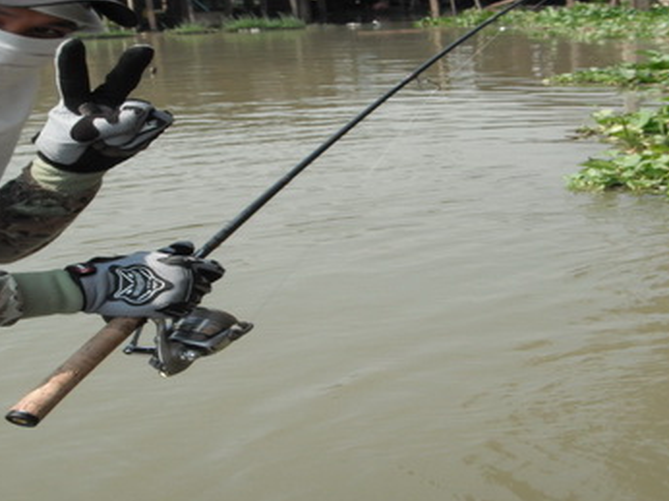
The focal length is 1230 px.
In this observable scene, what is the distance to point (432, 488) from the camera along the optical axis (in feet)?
14.6

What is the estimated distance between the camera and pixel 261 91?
689 inches

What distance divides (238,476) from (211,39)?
97.9ft

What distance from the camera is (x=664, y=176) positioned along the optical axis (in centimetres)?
878

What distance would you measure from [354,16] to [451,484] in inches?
1562

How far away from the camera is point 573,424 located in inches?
194

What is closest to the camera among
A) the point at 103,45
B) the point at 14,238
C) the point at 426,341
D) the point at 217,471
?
the point at 14,238

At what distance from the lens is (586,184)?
349 inches

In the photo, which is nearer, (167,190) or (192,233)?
(192,233)

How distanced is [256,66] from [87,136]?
2008 cm

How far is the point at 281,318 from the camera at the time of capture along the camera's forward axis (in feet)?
20.8

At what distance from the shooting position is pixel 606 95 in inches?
553

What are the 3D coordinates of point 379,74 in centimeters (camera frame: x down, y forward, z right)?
(-274, 1925, 70)

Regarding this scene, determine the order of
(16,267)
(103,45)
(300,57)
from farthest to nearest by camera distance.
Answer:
(103,45)
(300,57)
(16,267)

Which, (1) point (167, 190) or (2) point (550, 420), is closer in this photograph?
(2) point (550, 420)

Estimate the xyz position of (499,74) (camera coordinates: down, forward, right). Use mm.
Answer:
(-2462, 17365, 2310)

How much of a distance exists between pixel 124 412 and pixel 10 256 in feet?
8.06

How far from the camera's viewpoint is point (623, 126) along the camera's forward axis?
1046 centimetres

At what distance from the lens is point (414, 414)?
5067 mm

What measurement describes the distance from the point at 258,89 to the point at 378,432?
13.3 meters

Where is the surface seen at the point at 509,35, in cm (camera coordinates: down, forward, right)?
(-449, 2596, 365)

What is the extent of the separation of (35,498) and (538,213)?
15.1 feet
